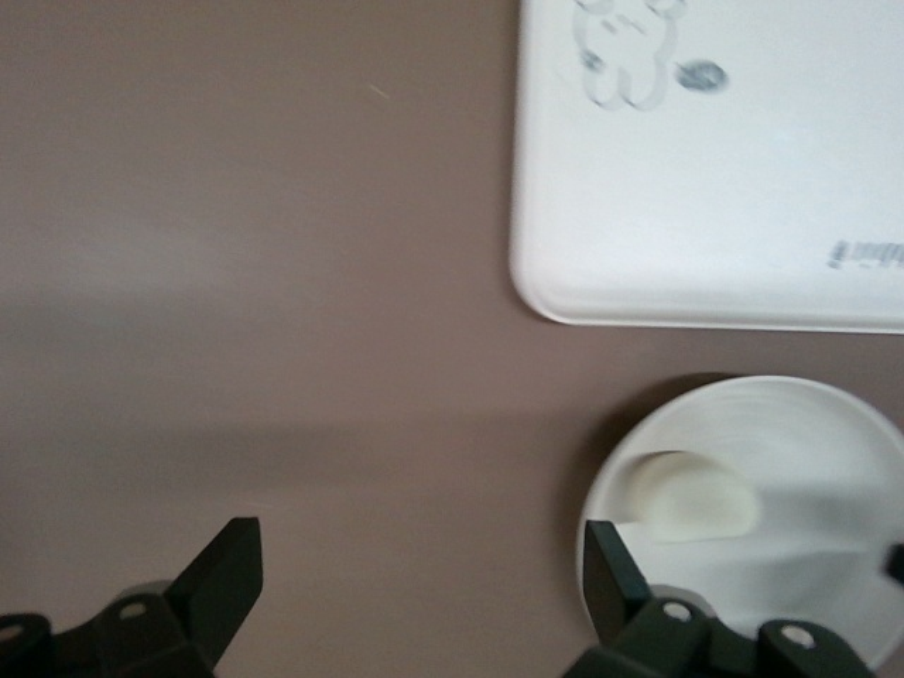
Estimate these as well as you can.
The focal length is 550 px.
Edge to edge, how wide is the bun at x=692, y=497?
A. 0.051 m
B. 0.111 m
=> A
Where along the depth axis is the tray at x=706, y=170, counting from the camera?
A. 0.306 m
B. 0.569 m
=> A
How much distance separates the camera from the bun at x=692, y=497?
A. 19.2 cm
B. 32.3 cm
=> B
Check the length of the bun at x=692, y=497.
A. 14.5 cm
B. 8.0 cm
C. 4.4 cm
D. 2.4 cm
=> B
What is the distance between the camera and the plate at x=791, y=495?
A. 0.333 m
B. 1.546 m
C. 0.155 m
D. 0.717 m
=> A
